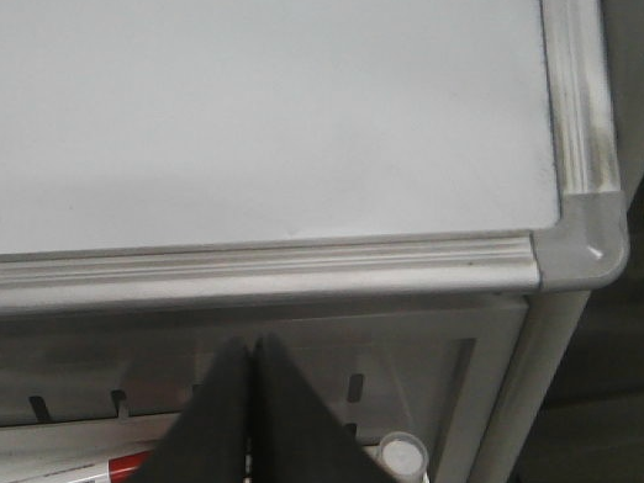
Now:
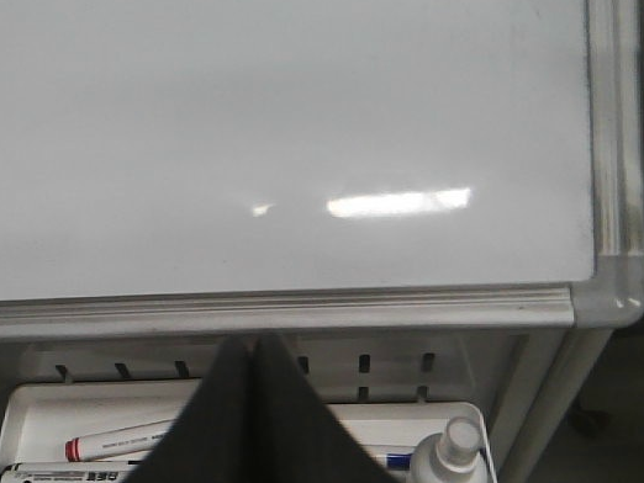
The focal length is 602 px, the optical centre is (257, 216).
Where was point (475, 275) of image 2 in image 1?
[410, 222]
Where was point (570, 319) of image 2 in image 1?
[534, 277]
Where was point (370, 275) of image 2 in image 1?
[273, 225]
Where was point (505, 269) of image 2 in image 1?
[448, 214]
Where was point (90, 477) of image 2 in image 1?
out of view
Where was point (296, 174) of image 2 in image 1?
[174, 91]
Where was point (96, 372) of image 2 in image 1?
out of view
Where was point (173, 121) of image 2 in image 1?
[6, 19]
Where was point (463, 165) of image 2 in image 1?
[389, 81]
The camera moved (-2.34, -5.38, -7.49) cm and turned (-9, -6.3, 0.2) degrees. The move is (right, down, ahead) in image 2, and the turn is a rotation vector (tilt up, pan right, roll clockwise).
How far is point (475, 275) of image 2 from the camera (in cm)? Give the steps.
In image 1: (410, 222)
Lens distortion: small
With the camera's turn undone = (410, 222) rotated by (9, 6.3, -0.2) degrees = (485, 125)
Parallax in y = 125 - 275 = -150 px
Pixels from centre = 125 - 216 = -91 px
Depth = (focal length · move down - pixels from centre · move ahead) / parallax = (602 · (-5.38) - (-91) · (-7.49)) / (-150) = (-3238.76 - 681.59) / (-150) = -3920.35 / (-150) = 26.1 cm
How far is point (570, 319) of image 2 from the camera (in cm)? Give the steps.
In image 1: (534, 277)
Lens distortion: small
With the camera's turn undone = (534, 277) rotated by (9, 6.3, -0.2) degrees = (618, 182)
Parallax in y = 182 - 319 = -137 px
Pixels from centre = 182 - 216 = -34 px
Depth = (focal length · move down - pixels from centre · move ahead) / parallax = (602 · (-5.38) - (-34) · (-7.49)) / (-137) = (-3238.76 - 254.66) / (-137) = -3493.42 / (-137) = 25.5 cm
